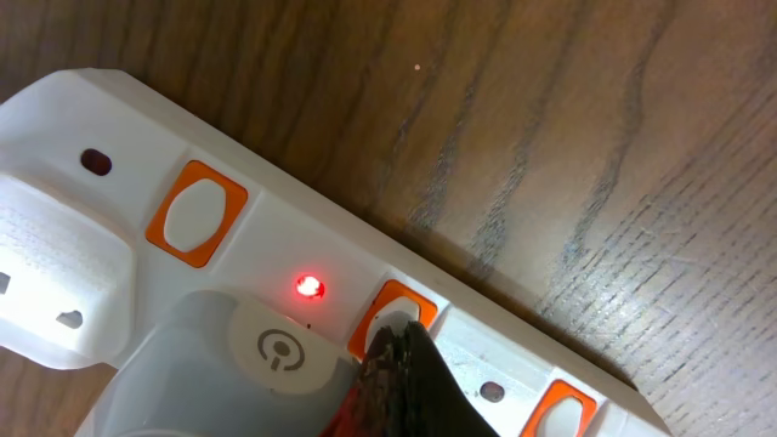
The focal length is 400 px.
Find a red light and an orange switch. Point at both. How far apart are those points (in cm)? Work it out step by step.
Red light: at (308, 284), depth ≈ 9.6 cm
Orange switch: at (203, 202), depth ≈ 9.1 cm
Difference across the image ≈ 3.1 cm
Depth difference = 9.6 - 9.1 = 0.5 cm
Total distance = √(difference across the image² + depth difference²) = √(3.1² + 0.5²) = 3.1 cm
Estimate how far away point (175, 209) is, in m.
0.090
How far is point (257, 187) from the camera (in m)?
0.094
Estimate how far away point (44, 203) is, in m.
0.084
